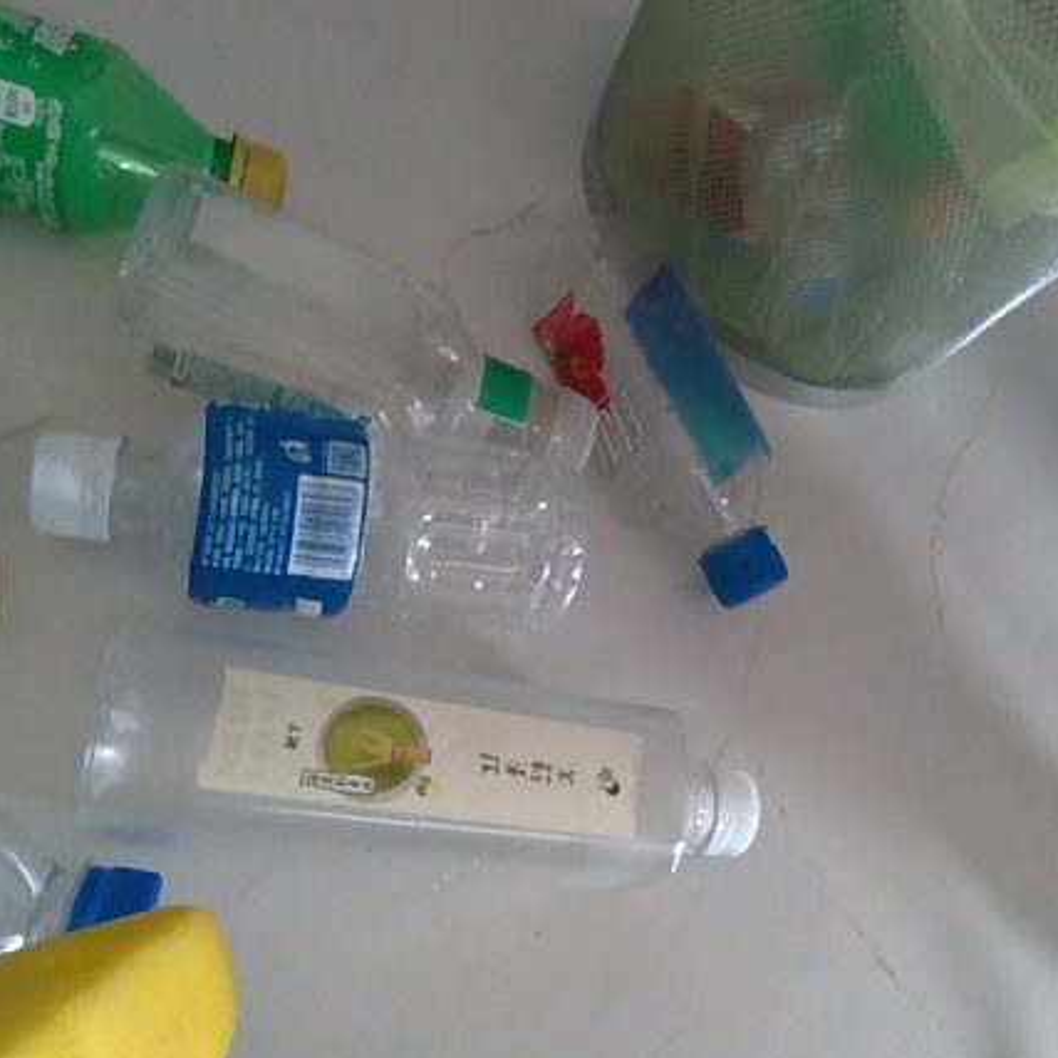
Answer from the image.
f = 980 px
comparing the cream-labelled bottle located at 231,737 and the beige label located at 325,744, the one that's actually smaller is the beige label.
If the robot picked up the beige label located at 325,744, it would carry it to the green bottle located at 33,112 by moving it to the left in the frame.
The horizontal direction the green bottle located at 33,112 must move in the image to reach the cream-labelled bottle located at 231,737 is right.
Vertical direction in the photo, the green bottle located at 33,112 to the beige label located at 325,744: down.
